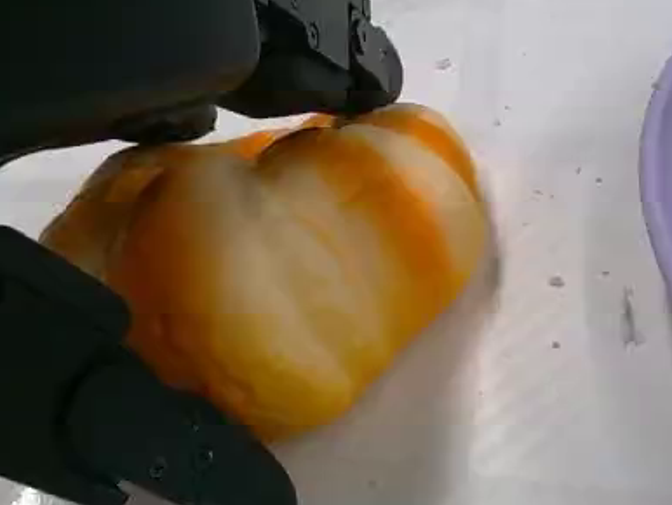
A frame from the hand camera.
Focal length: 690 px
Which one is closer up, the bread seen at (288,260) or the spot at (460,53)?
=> the bread seen at (288,260)
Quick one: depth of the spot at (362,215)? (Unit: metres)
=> 0.139m
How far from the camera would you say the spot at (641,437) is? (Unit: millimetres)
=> 127mm
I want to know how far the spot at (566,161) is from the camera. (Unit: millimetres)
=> 179mm
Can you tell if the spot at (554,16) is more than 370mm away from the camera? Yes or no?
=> no
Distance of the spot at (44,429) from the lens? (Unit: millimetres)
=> 84mm
